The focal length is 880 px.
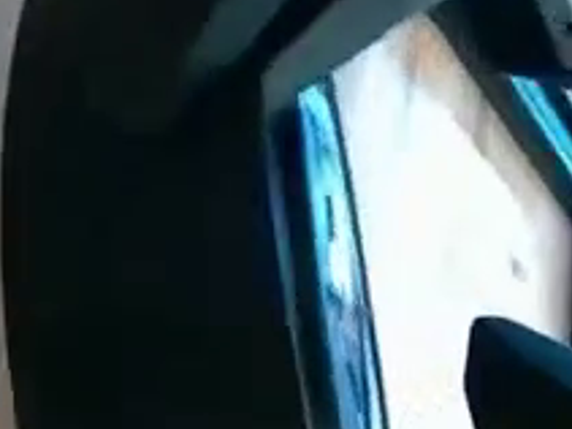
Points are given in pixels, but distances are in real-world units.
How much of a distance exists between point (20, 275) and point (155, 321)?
0.019m

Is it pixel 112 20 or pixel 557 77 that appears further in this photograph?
pixel 557 77

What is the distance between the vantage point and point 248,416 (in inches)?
4.19

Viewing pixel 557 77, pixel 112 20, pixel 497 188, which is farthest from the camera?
pixel 497 188

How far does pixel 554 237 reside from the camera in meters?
0.607

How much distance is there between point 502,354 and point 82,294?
4.9cm

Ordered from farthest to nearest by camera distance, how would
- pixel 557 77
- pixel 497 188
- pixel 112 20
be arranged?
pixel 497 188, pixel 557 77, pixel 112 20

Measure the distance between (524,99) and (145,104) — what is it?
0.471 m

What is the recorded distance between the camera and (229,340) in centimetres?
10.6

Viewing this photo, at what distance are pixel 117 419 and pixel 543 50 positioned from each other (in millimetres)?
128

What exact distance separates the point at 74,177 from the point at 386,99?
33.5cm

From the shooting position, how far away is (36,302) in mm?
109

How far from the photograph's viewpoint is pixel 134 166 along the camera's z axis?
0.108 m

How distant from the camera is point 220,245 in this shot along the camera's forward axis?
4.18 inches

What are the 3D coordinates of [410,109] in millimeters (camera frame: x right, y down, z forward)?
(60, -52, 451)

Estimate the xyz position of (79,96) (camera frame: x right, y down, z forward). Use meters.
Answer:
(-0.026, -0.015, 0.111)

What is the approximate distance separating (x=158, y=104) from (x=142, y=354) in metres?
0.030

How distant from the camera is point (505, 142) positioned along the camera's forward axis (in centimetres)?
55.9

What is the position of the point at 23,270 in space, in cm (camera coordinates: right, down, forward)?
(-3.3, 0.7, 10.9)

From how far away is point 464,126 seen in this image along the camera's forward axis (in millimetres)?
509

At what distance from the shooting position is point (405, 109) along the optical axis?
448 millimetres

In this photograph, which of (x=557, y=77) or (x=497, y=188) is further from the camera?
(x=497, y=188)
